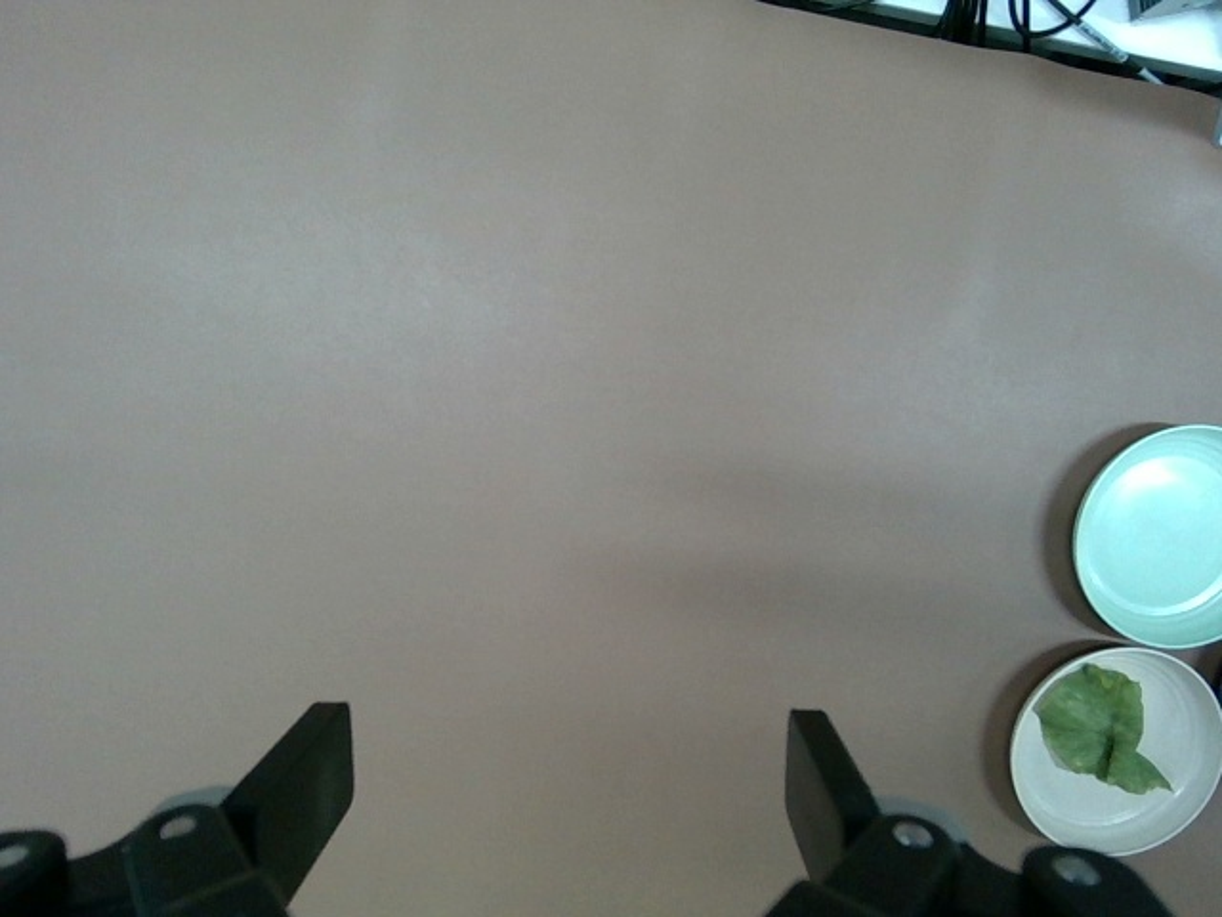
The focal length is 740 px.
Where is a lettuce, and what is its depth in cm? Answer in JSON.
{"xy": [1104, 723], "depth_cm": 66.6}
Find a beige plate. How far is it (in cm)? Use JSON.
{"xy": [1165, 801], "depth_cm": 68.3}
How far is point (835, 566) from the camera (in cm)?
65.7
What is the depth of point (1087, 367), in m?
0.65
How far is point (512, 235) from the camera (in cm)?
61.3
